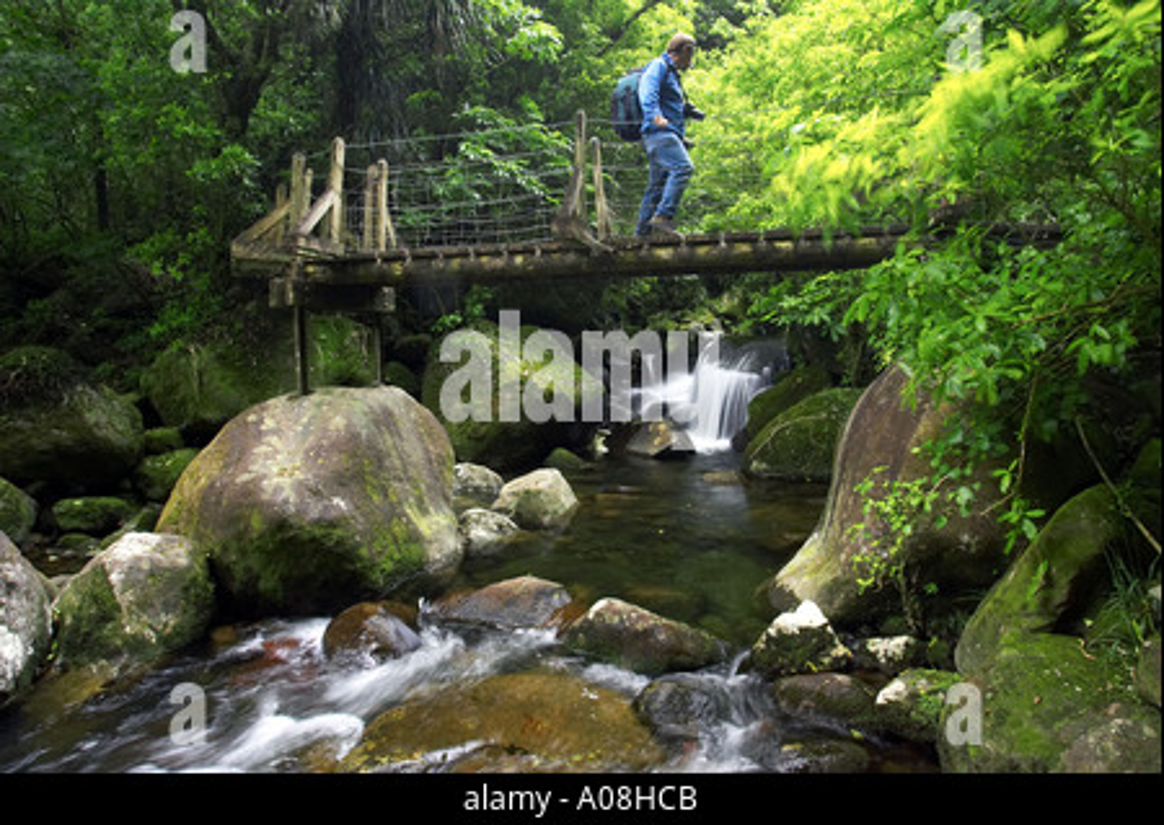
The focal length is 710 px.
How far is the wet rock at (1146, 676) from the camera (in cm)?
253.3
